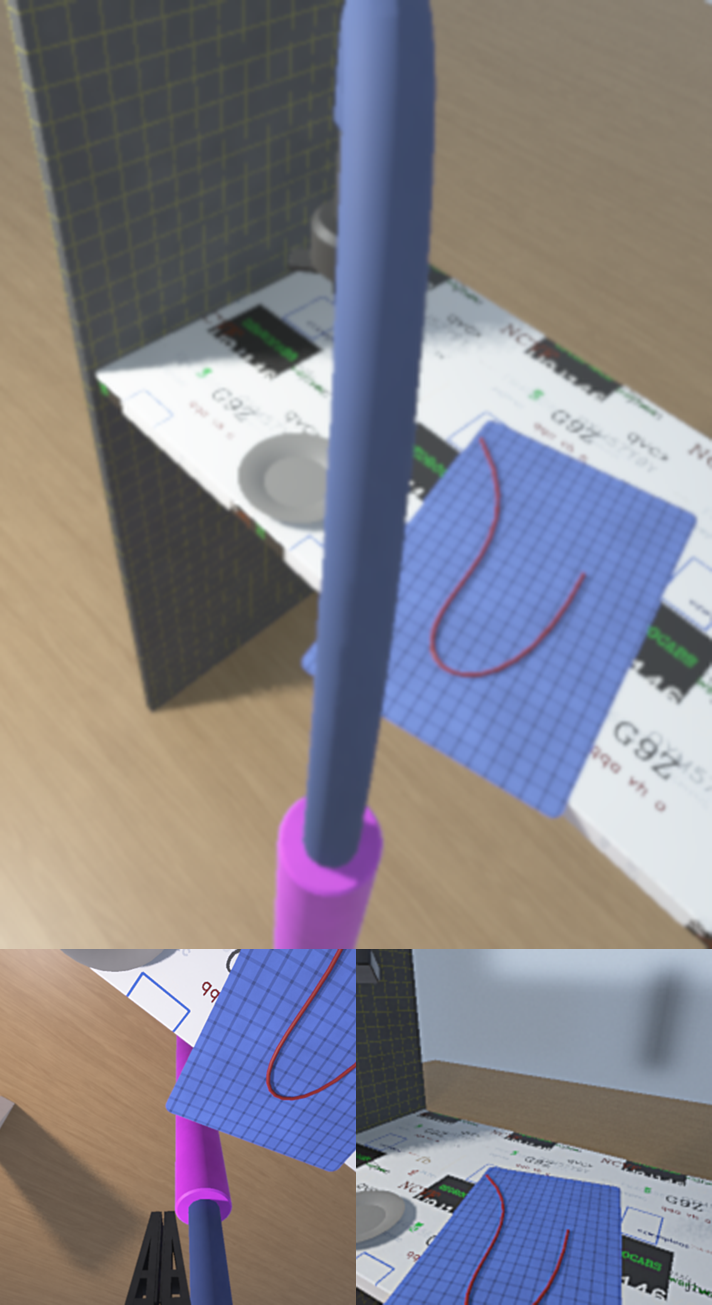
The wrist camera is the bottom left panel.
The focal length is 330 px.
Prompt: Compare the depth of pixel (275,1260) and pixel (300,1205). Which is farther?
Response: Pixel (275,1260)

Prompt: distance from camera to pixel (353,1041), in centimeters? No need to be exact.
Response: Around 38 centimetres

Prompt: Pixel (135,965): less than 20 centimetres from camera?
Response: No

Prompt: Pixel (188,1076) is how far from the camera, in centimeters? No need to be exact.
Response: Around 41 centimetres

